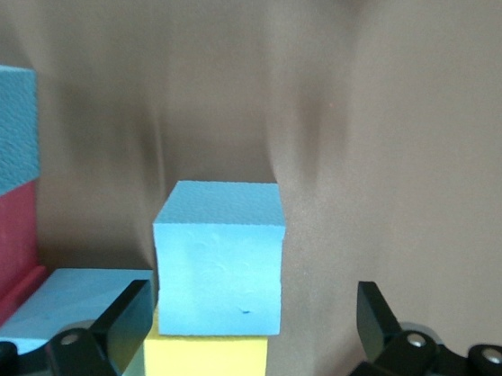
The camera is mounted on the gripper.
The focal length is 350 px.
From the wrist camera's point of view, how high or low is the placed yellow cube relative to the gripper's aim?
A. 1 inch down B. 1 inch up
A
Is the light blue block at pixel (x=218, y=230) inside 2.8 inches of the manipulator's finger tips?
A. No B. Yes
B
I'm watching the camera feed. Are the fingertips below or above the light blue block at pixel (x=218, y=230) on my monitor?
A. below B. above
A
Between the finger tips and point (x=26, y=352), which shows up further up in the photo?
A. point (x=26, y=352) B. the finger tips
B
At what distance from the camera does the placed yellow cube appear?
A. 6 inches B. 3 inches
A
